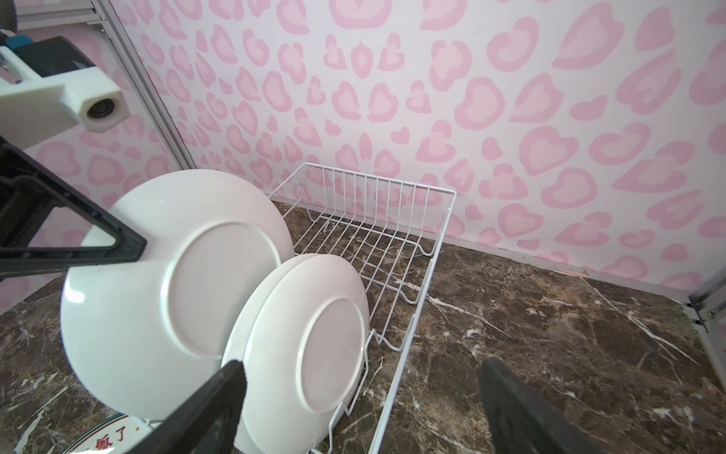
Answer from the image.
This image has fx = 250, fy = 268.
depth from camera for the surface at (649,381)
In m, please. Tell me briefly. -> Approximately 0.331 m.
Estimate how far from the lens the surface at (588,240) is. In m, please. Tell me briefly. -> About 0.447 m.
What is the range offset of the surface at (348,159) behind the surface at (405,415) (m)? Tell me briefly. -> Something like 0.227 m.
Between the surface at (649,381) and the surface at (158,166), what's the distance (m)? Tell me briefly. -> It's about 1.096 m.
